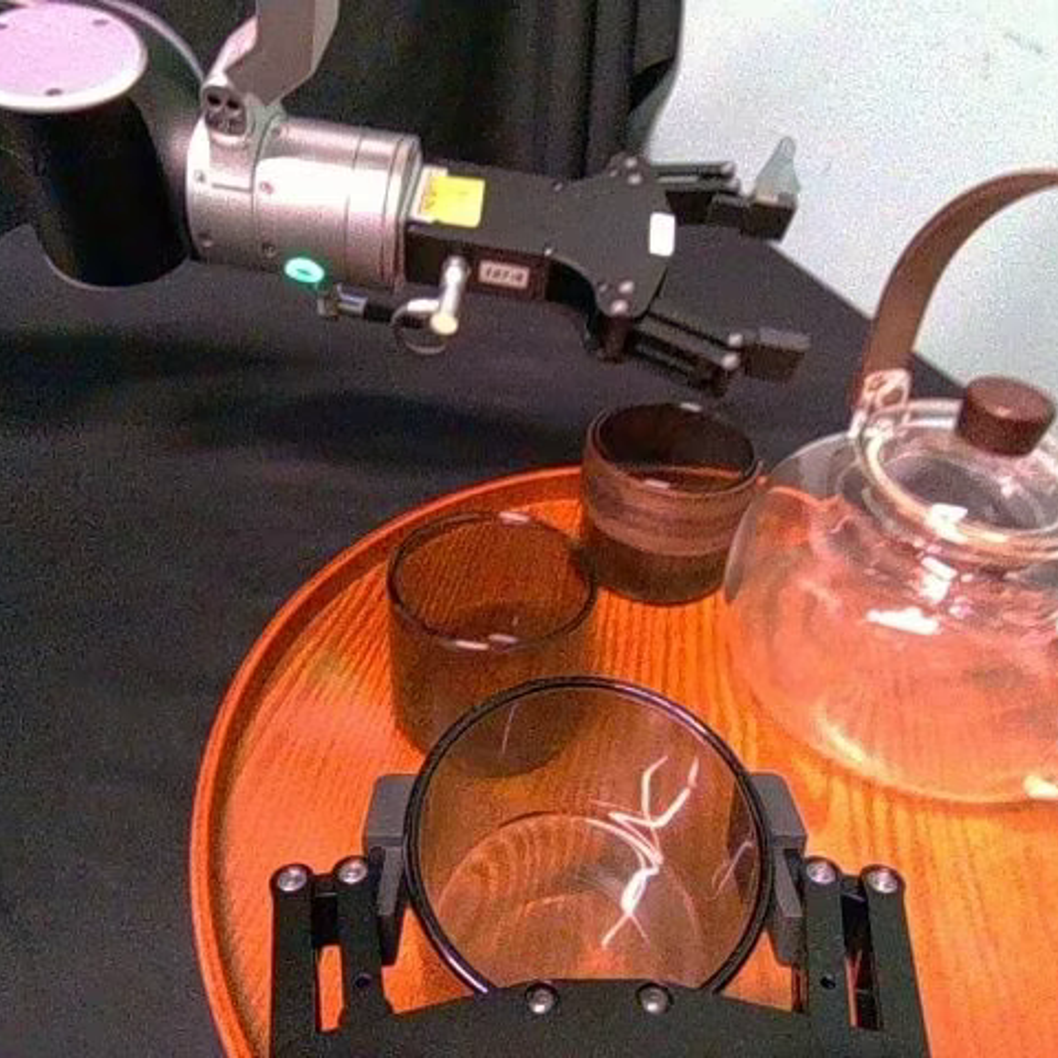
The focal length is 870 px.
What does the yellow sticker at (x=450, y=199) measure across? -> Around 2.2cm across.
